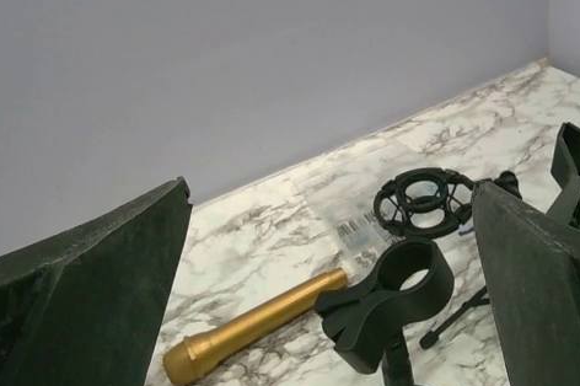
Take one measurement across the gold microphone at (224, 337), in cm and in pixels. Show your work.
Real size ≈ 21.3 cm
Opposite edges: (168, 374), (327, 272)
Size in pixels = √((327 − 168)² + (374 − 272)²) = 189 px
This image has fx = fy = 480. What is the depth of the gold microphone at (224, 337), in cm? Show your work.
Distance from the camera = focal length × real size / size in pixels = 480 × 21.3 / 189 = 54.1 cm
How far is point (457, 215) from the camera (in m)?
0.444
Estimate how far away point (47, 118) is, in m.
0.661
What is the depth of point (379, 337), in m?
0.324
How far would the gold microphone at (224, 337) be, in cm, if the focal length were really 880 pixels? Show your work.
Distance from the camera = focal length × real size / size in pixels = 880 × 21.3 / 189 = 99.2 cm
